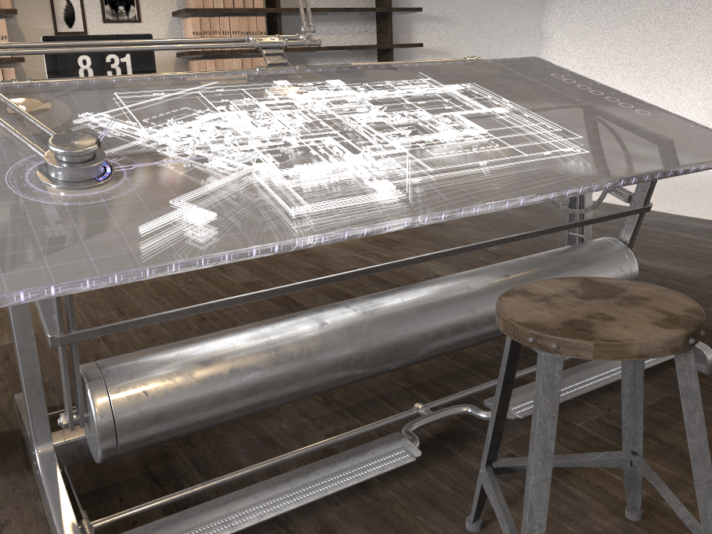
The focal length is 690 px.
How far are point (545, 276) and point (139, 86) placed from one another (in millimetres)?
1192

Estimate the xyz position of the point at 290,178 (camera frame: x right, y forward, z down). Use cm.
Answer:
(-13, 142, -18)

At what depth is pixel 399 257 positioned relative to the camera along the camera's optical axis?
3.37 meters

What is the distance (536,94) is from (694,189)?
3086 millimetres

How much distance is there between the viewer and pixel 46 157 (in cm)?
127

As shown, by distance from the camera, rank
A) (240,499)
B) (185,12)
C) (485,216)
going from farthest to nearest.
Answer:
(185,12) → (485,216) → (240,499)

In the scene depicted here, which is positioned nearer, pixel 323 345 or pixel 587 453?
pixel 587 453

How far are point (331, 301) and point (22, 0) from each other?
9.91 ft

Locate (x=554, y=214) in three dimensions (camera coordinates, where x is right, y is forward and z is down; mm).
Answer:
(1180, 4144, -316)

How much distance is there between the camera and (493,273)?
6.09 ft

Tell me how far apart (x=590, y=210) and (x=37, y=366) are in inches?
65.1

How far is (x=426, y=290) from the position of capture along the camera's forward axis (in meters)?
1.75

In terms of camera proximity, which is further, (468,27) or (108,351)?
(468,27)

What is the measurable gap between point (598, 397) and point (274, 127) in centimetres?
113

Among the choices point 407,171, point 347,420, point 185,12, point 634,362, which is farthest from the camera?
point 185,12

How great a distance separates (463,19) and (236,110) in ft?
15.8

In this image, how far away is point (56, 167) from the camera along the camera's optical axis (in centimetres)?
126

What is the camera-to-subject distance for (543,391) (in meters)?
1.04

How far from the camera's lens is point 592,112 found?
205 cm

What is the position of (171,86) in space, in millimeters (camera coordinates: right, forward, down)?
(-485, 1802, -476)

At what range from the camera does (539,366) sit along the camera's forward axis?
1052 millimetres

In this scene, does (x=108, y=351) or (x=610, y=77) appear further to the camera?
(x=610, y=77)

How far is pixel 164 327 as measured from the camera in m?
2.59
